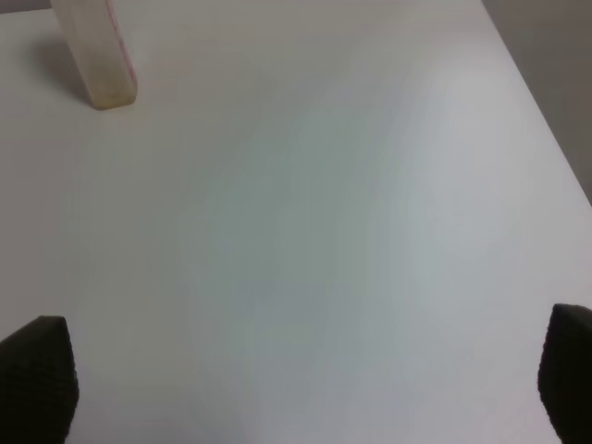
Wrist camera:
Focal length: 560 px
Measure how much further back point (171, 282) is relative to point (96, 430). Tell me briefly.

The depth of point (171, 282) exceeds that of point (96, 430) by 64 millimeters.

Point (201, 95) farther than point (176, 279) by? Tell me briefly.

The extra depth of point (201, 95) over point (176, 279) is 125 millimeters.

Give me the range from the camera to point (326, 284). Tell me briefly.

Looking through the camera, point (326, 284) is about 391 millimeters away.

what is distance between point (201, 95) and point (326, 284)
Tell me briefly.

The actual distance between point (201, 95) and point (326, 284) is close to 227 millimeters.

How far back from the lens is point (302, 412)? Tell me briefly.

The camera sees point (302, 412) at a depth of 334 millimeters.

